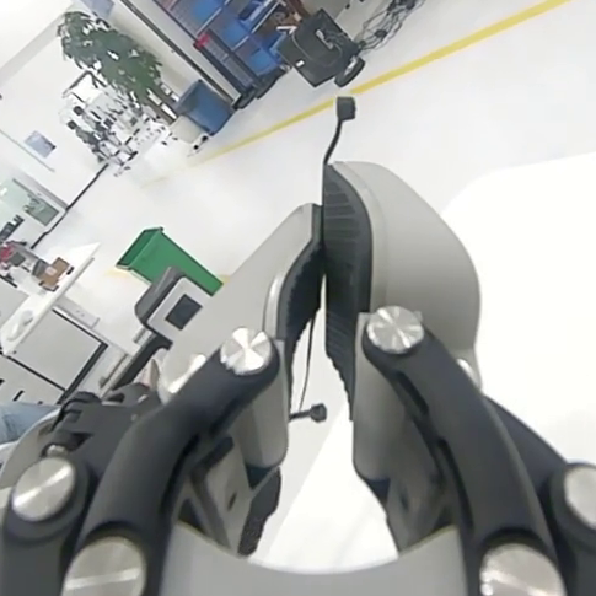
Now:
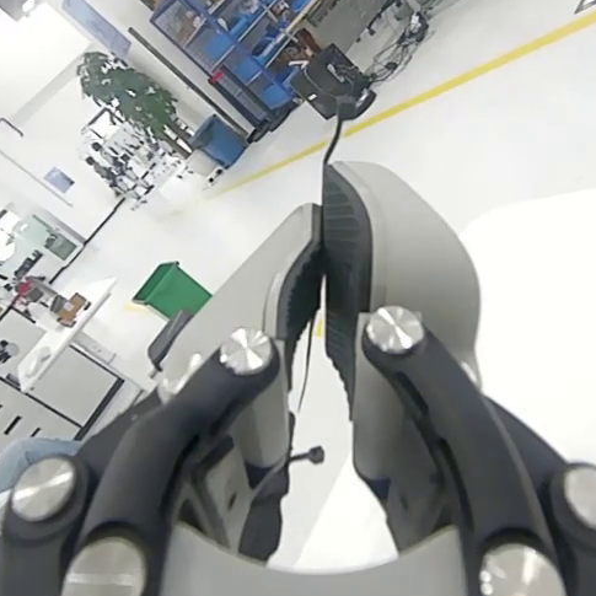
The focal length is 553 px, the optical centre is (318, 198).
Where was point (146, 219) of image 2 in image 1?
[130, 185]
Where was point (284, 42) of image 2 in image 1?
[272, 6]
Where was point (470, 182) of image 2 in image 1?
[457, 152]
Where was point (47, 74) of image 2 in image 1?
[26, 34]
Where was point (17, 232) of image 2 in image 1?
out of view
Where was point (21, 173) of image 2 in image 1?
[0, 137]
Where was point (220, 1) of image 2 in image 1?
out of view
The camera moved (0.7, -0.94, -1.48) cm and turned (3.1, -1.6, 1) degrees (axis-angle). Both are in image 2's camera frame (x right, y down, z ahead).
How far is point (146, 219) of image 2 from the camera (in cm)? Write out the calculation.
Same point in image 1: (130, 185)
Lens distortion: small
With the camera's turn undone = (130, 185) rotated by (-3.1, 1.6, -1) degrees = (147, 218)
Shift in x = 147 − 146 = 1 px, too small to triangulate
Estimated depth ≈ 584.5 cm
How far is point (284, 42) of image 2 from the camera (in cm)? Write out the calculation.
Same point in image 1: (272, 6)
Lens distortion: small
With the camera's turn undone = (272, 6) rotated by (-3.1, 1.6, -1) degrees = (285, 40)
Shift in y = 40 − 42 = -2 px, too small to triangulate
Estimated depth ≈ 432.9 cm
